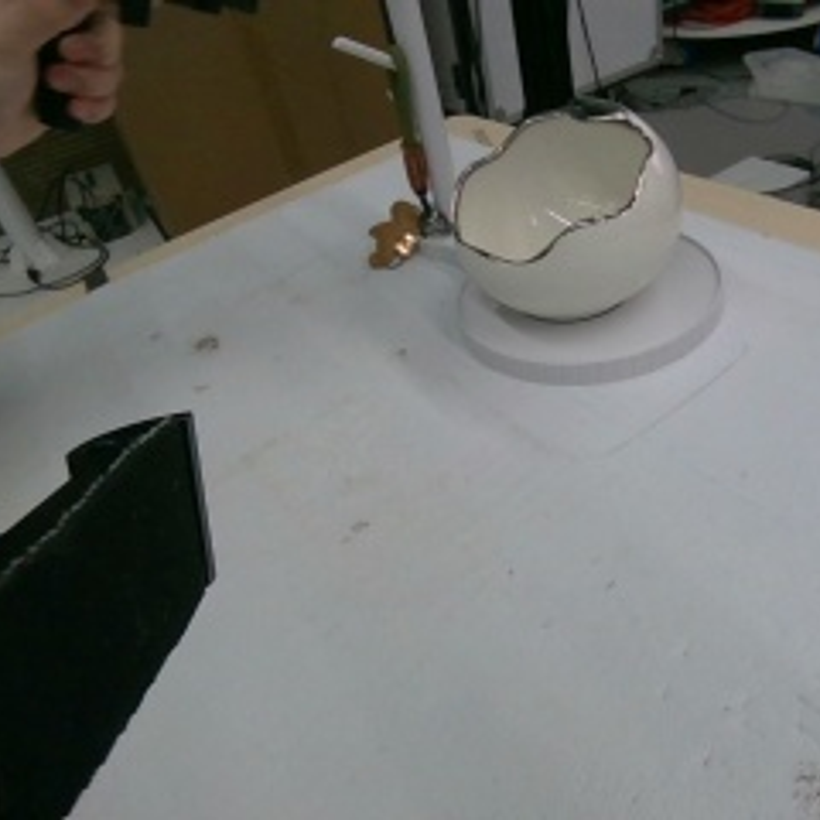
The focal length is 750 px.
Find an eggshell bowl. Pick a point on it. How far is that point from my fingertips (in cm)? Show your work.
Where the fingertips would meet: at (536, 452), depth ≈ 11.2 cm
Eggshell bowl: at (565, 203), depth ≈ 47.2 cm
Forward = object depth − fingertip depth = 47.2 − 11.2 = 36.0 cm
Right of the fingertips ≈ 4.7 cm
Down from the fingertips ≈ -13.7 cm
Total distance = √(forward² + right² + down²) = √(36.0² + 4.7² + (-13.7)²) = 38.8 cm
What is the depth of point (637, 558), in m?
0.325
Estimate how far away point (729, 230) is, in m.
0.521
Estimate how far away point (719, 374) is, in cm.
40.7
